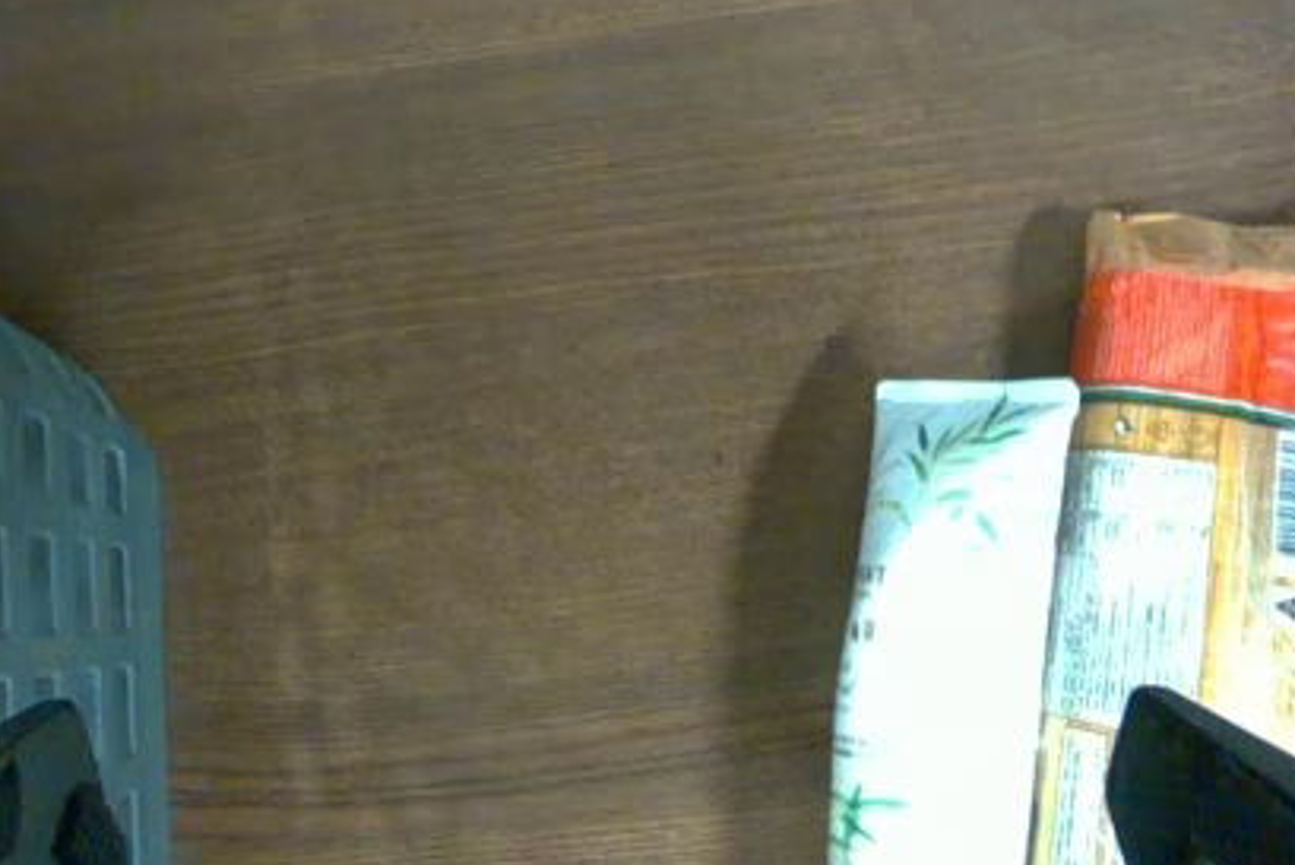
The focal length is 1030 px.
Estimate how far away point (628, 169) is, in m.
0.387
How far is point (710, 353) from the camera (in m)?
0.368
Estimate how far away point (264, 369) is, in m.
0.386
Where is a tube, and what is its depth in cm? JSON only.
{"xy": [941, 660], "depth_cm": 29.7}
